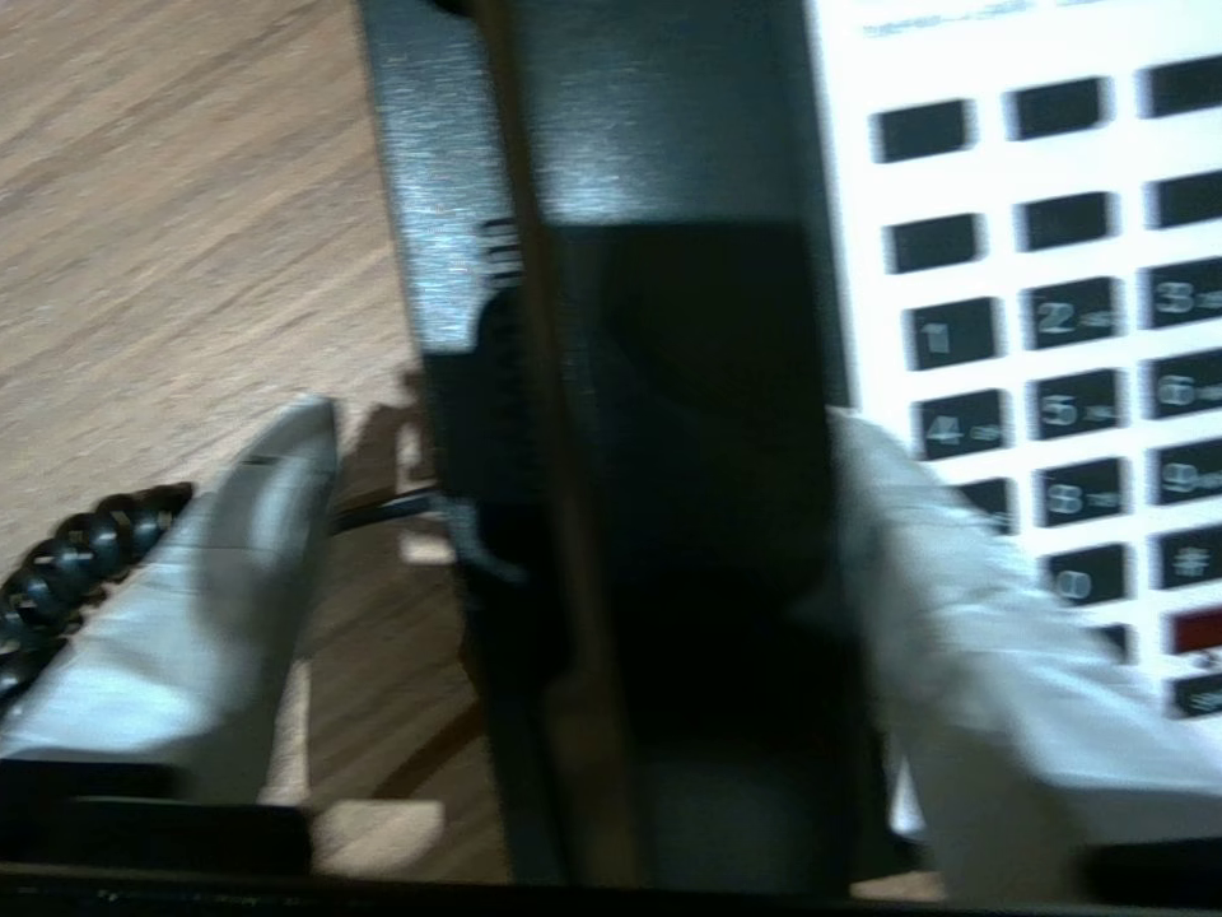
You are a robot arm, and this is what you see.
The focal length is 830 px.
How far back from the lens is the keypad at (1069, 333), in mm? 140 mm
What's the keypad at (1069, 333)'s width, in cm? 1.0 cm
